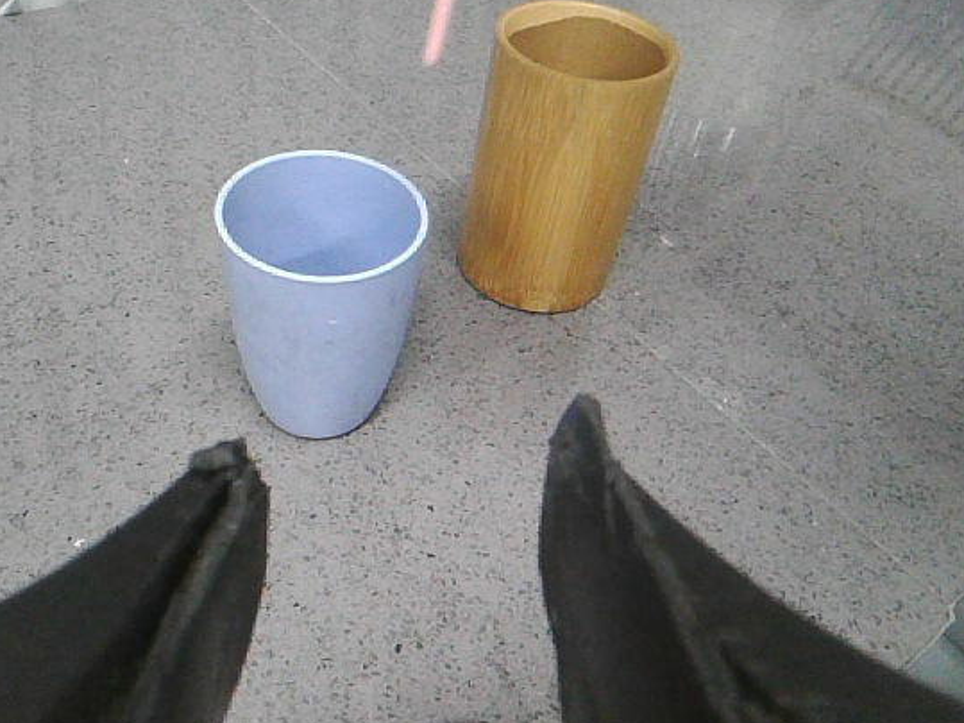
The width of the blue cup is 6.7 cm.
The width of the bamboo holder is 7.6 cm.
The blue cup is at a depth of 37.0 cm.
